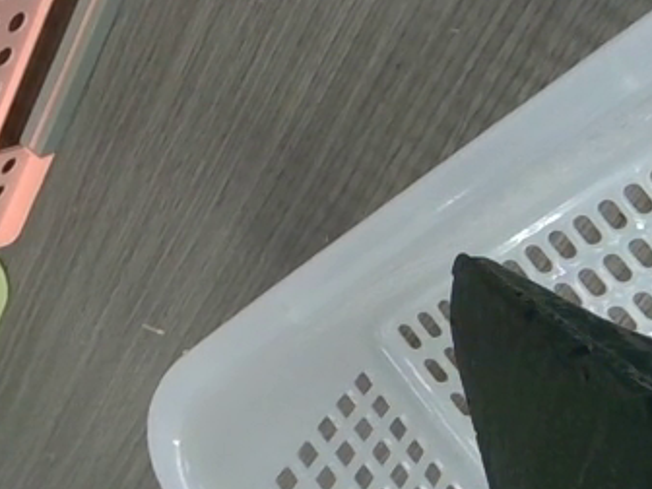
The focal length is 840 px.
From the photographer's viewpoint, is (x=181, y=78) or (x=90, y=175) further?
(x=90, y=175)

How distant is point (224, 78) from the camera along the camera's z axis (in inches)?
12.56

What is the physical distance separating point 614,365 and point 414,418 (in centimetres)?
23.7

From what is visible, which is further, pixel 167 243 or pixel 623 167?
pixel 167 243

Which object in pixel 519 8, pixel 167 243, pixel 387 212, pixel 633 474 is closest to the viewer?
pixel 633 474

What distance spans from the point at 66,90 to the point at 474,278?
236 mm

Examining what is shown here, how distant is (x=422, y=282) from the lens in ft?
1.048

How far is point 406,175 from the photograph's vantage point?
1.022 ft

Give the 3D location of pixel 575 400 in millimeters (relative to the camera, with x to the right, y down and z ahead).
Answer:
(29, 18, 105)

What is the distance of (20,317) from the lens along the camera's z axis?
15.34 inches

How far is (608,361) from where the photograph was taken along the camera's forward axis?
0.098 meters

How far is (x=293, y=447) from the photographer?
11.14 inches

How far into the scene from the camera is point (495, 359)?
13.1 centimetres

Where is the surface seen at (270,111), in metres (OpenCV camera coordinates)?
(-0.022, -0.051, 0.318)

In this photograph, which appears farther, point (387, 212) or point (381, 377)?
point (381, 377)

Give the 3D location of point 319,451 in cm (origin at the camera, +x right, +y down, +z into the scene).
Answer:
(-0.3, 6.9, 29.2)

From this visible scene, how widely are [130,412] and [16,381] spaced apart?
6.5 centimetres

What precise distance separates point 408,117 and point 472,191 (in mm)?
113

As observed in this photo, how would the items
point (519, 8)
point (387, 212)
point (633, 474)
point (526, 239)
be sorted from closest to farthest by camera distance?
point (633, 474)
point (387, 212)
point (519, 8)
point (526, 239)

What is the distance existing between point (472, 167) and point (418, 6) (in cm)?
11.5

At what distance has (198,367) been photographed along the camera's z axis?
236 mm

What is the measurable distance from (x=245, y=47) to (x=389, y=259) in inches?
5.43

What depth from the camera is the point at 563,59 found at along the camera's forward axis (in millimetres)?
282
